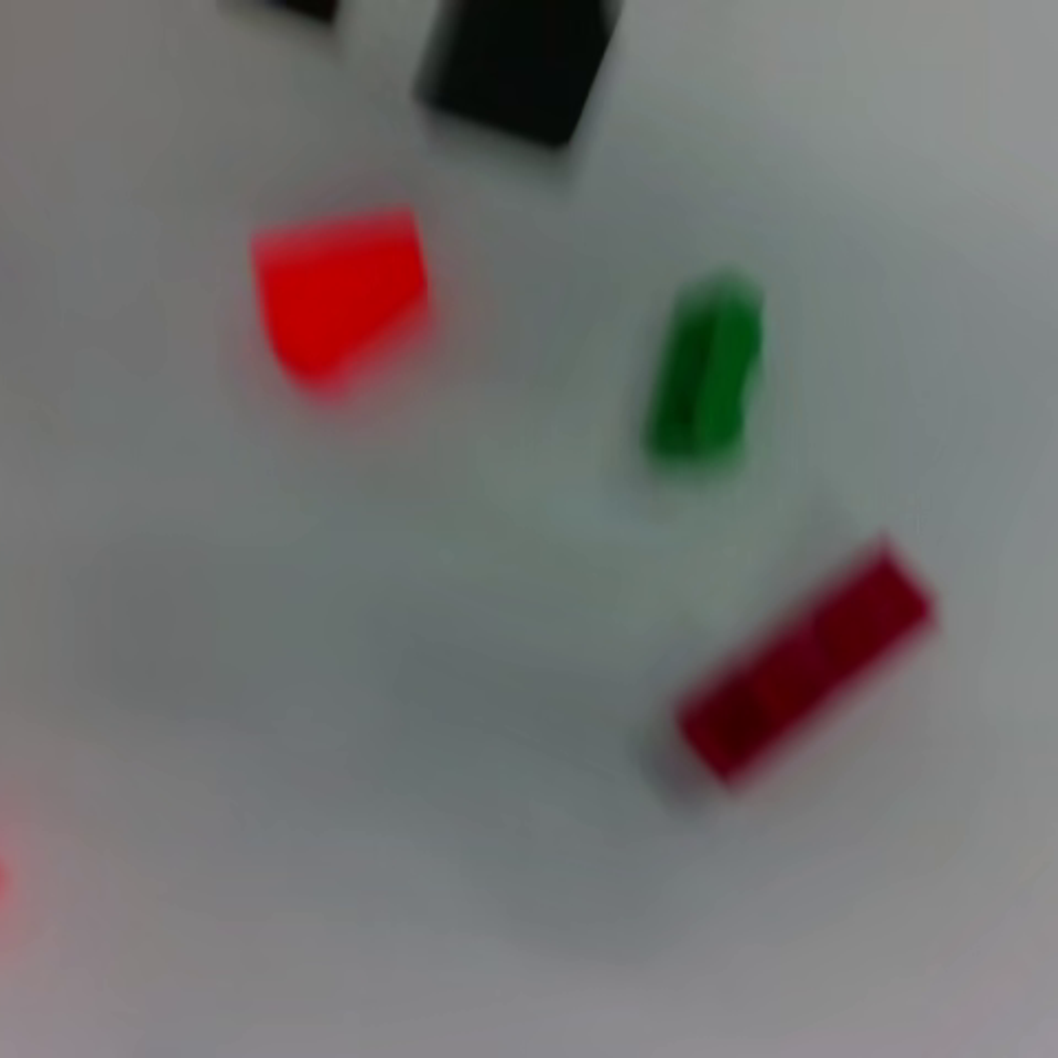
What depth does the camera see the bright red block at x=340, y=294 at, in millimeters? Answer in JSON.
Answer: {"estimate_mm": 249}
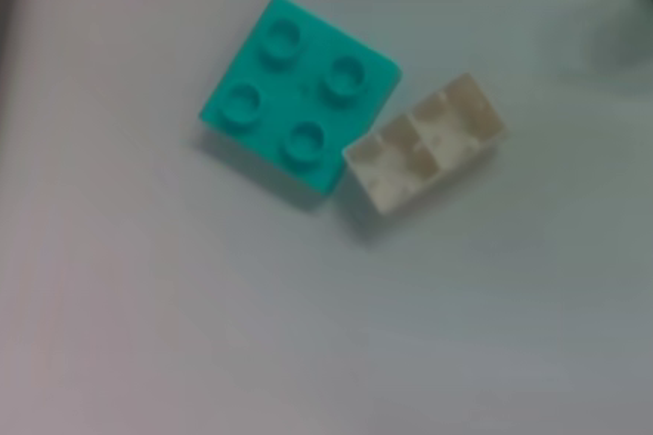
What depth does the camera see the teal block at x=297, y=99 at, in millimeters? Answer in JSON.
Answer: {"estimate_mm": 187}
